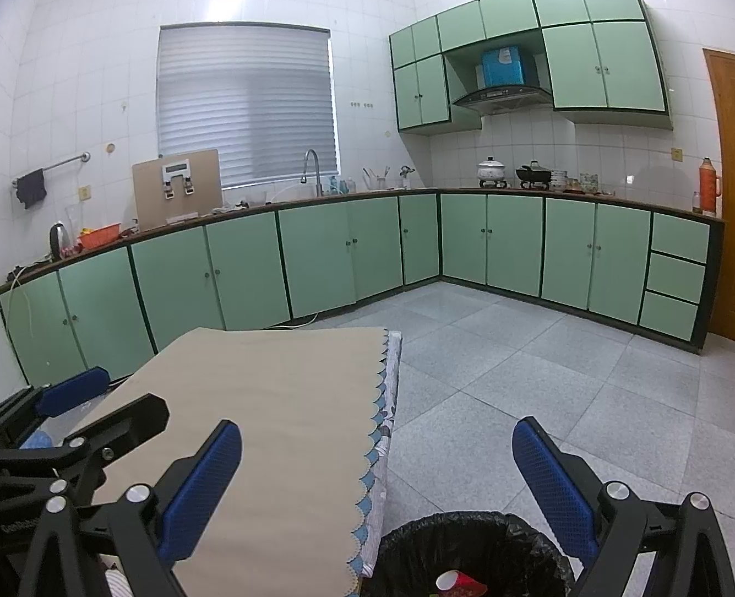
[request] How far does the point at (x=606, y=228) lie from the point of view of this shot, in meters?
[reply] Approximately 1.586 meters.
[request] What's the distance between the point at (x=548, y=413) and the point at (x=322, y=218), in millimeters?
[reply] 1642 millimeters or so.
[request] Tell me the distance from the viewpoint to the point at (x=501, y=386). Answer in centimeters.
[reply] The camera is 131.3 centimeters from the point at (x=501, y=386).
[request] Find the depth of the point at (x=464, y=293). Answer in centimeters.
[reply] 246.5 centimeters, roughly.
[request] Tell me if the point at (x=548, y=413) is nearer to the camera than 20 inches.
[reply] No.
